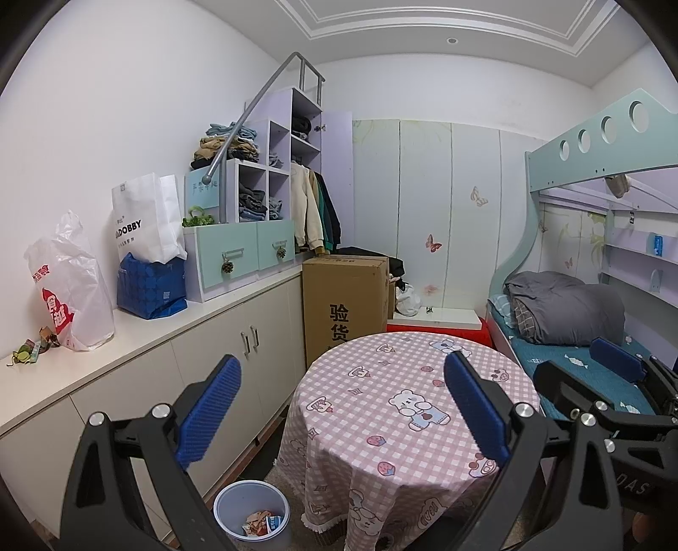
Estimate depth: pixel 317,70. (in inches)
approx. 69.9 inches

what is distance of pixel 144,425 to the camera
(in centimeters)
approx. 5.6 centimeters

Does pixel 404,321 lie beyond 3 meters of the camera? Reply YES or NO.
NO

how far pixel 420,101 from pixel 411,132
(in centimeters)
approx. 29.7 centimeters

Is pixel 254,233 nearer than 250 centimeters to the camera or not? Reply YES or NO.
YES

